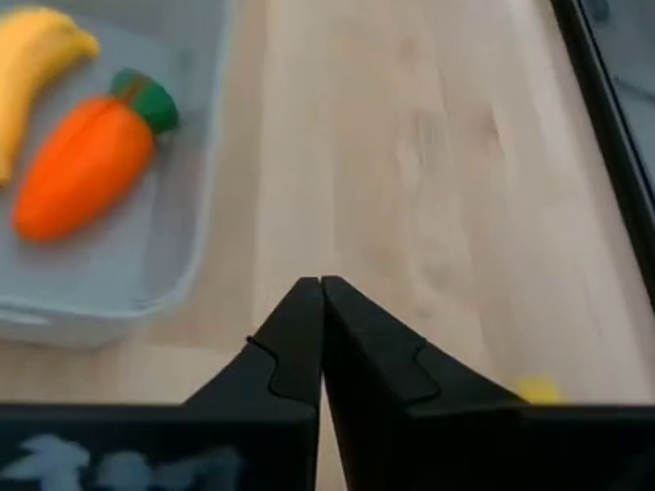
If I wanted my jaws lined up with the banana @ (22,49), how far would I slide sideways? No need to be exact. My estimate is 12 centimeters to the left.
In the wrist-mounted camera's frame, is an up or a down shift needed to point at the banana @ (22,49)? Move up in the image.
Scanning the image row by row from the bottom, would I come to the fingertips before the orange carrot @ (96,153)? Yes.
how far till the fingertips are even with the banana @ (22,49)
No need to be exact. 14 centimeters from the fingertips.
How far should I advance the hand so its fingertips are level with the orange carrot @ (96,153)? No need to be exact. 11 centimeters ahead.
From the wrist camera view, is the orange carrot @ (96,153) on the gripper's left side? yes
